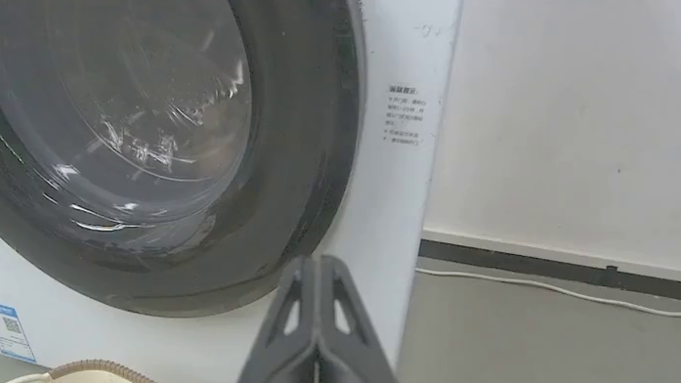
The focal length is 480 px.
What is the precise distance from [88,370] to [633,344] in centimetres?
89.8

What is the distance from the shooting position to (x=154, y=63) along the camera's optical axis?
47.6 centimetres

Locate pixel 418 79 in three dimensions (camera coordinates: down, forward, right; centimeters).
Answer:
(-8.6, 38.6, 5.9)

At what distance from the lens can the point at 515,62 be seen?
883 mm

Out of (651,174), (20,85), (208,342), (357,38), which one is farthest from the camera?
(651,174)

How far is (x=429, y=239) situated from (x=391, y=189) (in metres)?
0.642

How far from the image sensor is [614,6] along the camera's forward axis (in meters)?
0.820

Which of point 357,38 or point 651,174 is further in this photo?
point 651,174

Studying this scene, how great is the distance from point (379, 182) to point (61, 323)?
502 millimetres

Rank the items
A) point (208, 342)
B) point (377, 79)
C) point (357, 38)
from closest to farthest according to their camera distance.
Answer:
point (357, 38) < point (377, 79) < point (208, 342)

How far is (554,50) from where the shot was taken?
2.831ft

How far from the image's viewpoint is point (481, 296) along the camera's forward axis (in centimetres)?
97.3

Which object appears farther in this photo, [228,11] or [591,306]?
[591,306]

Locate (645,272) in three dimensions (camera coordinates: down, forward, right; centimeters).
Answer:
(16.1, 97.0, 60.4)

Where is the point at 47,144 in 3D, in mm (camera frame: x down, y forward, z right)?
(-55, 522, -331)

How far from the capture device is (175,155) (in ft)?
1.684

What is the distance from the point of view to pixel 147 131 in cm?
51.2

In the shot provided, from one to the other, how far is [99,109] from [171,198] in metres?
0.122

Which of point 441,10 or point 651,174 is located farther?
point 651,174

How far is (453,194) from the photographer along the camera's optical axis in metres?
1.004

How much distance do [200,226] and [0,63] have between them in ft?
0.922

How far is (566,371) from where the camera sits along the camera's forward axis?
2.613 feet

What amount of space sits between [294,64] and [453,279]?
0.765m
